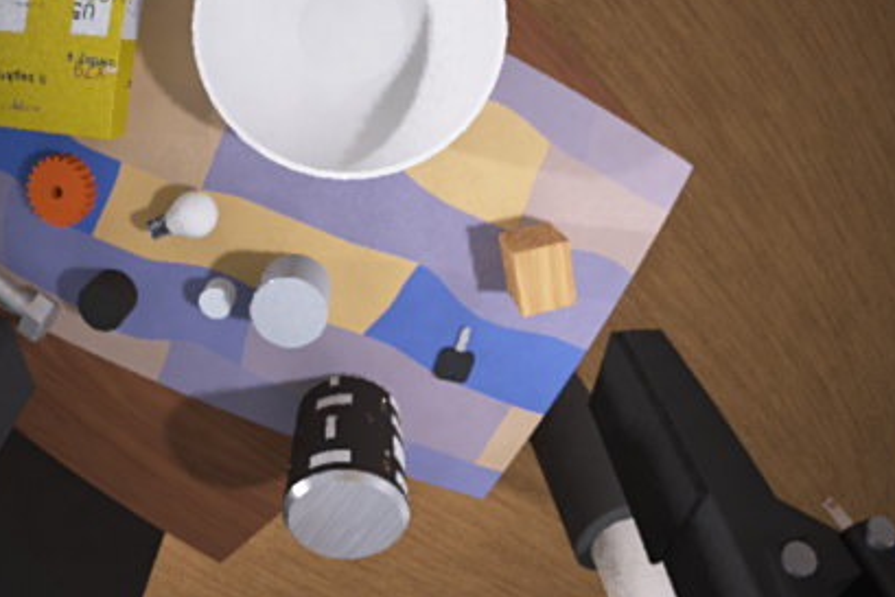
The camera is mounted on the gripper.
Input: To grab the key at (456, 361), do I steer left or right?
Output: right
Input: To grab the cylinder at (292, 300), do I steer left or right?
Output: left
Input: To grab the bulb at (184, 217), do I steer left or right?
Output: left
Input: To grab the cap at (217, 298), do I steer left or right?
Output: left
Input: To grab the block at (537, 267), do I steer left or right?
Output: right
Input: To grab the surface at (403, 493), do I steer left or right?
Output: right
